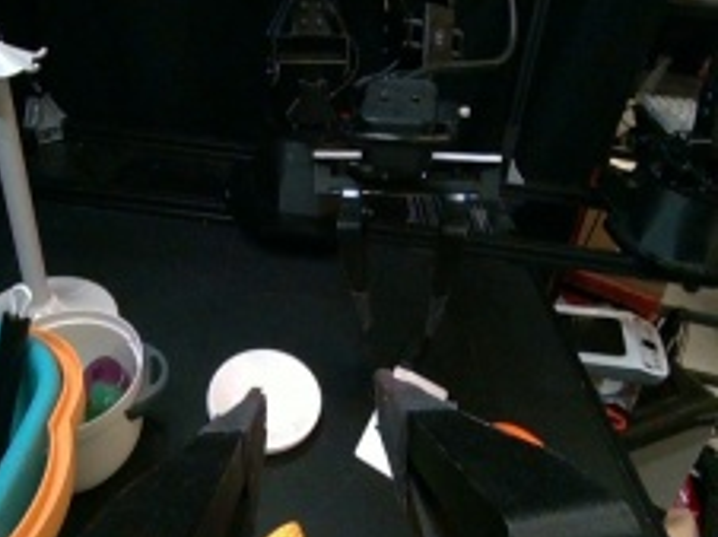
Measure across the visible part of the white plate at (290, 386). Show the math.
Actual span ≈ 10.0 cm
Opposite edges: (223, 366), (313, 426)
Span in the image = √((313 - 223)² + (426 - 366)²) = 108 px
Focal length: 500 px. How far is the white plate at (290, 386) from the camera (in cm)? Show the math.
Distance = focal length · actual span / span in the image = 500 · 10.0 / 108 = 46.3 cm
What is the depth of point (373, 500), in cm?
40.3
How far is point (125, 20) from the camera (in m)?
0.807
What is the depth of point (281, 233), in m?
0.651
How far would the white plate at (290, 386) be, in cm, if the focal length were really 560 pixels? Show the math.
Distance = focal length · actual span / span in the image = 560 · 10.0 / 108 = 51.9 cm
